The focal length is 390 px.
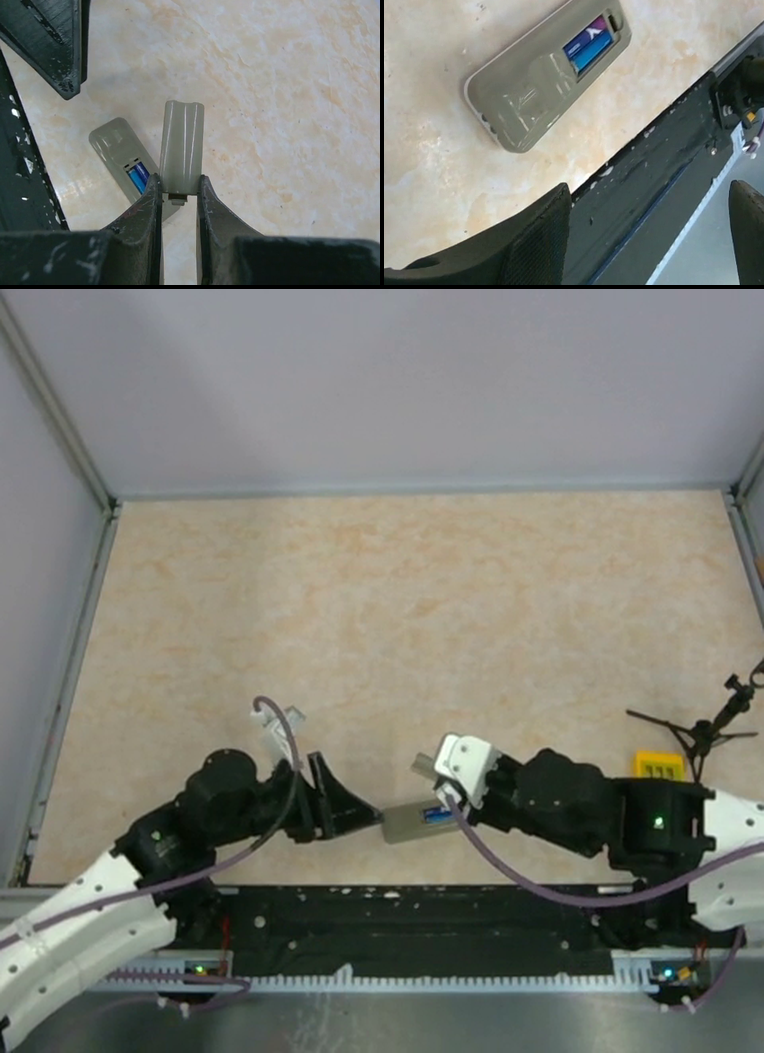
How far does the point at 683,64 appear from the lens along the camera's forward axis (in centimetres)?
37.7

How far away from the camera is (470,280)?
0.07 metres

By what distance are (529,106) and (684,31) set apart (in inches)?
8.63

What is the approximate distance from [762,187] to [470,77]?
0.50m

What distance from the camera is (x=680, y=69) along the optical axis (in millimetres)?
374

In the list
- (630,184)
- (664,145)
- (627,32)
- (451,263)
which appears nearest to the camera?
(451,263)

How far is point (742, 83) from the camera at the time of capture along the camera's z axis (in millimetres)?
451

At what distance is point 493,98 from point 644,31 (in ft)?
0.55

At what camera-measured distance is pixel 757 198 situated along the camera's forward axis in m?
0.11

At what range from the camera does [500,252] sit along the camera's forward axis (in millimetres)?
86

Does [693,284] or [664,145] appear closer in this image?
[664,145]

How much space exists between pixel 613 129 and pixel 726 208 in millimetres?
242

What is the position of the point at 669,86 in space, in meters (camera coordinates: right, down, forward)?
(0.090, -0.053, 0.358)

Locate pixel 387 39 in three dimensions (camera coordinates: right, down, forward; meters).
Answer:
(-0.080, -0.045, 0.188)

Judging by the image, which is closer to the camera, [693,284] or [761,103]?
[693,284]

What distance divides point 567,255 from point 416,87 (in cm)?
14.6

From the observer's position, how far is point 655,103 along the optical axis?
0.34m

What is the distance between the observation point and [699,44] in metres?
0.40

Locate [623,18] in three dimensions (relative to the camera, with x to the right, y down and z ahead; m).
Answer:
(0.035, -0.088, 0.275)

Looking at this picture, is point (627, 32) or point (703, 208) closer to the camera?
point (627, 32)

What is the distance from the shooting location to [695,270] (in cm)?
40.8

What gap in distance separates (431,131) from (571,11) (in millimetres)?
106

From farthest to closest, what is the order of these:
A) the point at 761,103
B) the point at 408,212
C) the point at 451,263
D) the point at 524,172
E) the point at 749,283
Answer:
the point at 761,103, the point at 524,172, the point at 408,212, the point at 749,283, the point at 451,263
